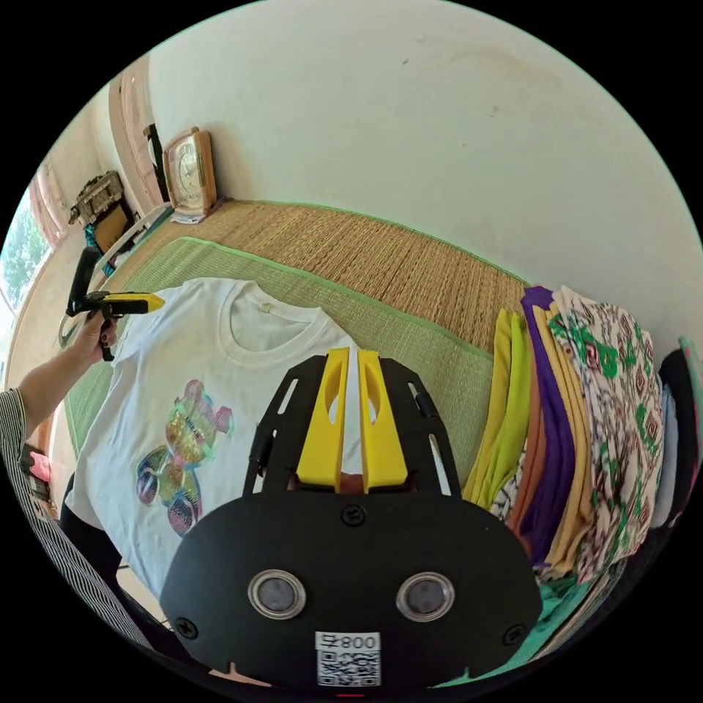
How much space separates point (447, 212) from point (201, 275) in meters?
0.56

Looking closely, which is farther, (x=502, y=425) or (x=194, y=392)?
(x=194, y=392)

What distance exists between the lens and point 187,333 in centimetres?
30.3

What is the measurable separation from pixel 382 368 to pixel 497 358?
11.00 inches

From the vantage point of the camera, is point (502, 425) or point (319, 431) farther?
point (502, 425)

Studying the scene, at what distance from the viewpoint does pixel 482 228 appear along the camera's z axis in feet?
1.08

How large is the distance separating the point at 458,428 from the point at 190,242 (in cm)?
78.9

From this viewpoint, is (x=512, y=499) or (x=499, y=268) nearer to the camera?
(x=512, y=499)

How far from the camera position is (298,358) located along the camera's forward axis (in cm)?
28.5

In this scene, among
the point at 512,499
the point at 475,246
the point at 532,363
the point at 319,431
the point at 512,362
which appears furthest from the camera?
the point at 475,246

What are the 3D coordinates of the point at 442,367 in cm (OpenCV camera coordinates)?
(13.0, 1.8, 27.9)

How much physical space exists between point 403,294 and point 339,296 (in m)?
0.11

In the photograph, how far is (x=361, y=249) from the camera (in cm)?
38.9

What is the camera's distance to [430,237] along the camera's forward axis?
1.351ft

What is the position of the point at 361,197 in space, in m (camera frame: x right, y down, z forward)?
(0.021, -0.373, 0.399)

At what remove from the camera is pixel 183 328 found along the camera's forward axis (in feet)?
1.01

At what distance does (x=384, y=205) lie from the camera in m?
0.40

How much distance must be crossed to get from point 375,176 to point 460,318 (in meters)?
0.35

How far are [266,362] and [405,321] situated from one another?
0.719 ft

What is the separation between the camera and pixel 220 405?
25.4 cm

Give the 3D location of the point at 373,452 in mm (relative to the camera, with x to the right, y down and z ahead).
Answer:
(7, 33, 66)

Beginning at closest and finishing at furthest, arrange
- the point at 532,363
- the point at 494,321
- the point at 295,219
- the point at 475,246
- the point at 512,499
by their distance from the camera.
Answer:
the point at 512,499, the point at 532,363, the point at 494,321, the point at 475,246, the point at 295,219

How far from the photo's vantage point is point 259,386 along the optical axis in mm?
267
